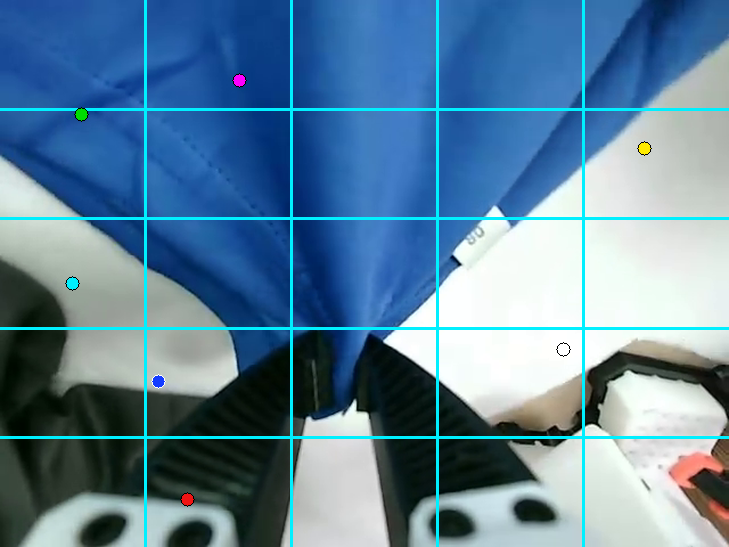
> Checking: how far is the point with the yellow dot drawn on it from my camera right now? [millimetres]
147
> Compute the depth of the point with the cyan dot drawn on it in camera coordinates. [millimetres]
134
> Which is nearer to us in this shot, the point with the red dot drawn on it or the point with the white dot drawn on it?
point with the red dot drawn on it
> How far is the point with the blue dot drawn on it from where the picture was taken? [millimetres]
159
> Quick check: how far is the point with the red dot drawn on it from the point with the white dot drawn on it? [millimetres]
153
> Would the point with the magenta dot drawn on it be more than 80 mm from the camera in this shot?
Yes.
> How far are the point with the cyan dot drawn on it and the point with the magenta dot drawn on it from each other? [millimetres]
70
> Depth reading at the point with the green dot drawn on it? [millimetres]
109
